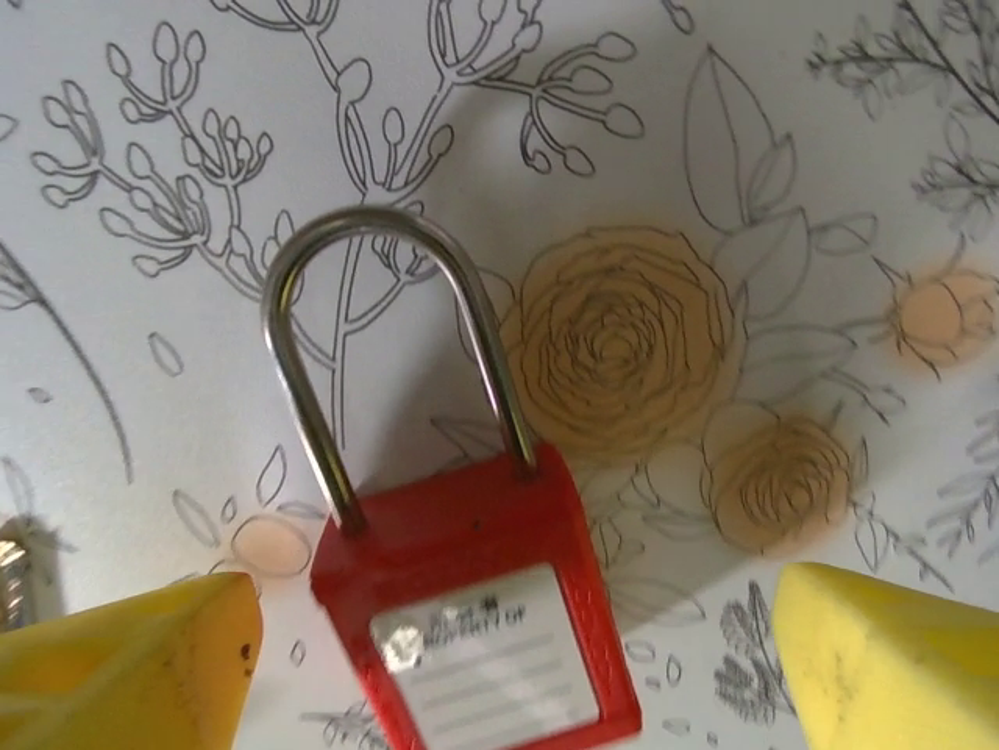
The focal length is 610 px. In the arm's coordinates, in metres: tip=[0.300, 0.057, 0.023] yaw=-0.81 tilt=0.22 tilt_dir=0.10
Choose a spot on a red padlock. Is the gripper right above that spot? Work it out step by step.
Red padlock: at (476, 627)
Spot straight below the gripper: (516, 598)
Offset right in the image ~ -0.006 m
Offset up in the image ~ 0.002 m
Image right, in the arm's axes = (cos(yaw), sin(yaw)) = (cos(-0.81), sin(-0.81)) = (0.689, -0.724)
Image up, in the arm's axes = (-sin(yaw), cos(yaw)) = (0.724, 0.689)
Move = offset right * image right + offset up * image up = -0.006 * (0.689, -0.724) + 0.002 * (0.724, 0.689) = (-0.003, 0.006) m
Goal = tip + move = (0.300, 0.057) + (-0.003, 0.006) = (0.297, 0.063) m
Distance to move = sqrt((-0.003)**2 + 0.006**2) = 0.007 m
Lined up (within 0.02 m)? 0.007 < 0.02, so yes
